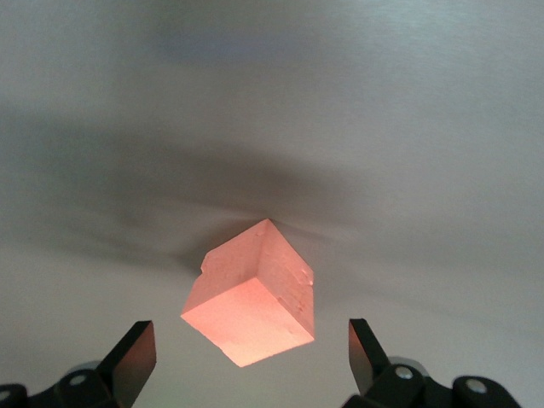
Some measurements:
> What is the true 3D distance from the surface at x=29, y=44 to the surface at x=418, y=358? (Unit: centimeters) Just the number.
37.1
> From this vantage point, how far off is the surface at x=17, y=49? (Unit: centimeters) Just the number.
18.9
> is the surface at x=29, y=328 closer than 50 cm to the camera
yes
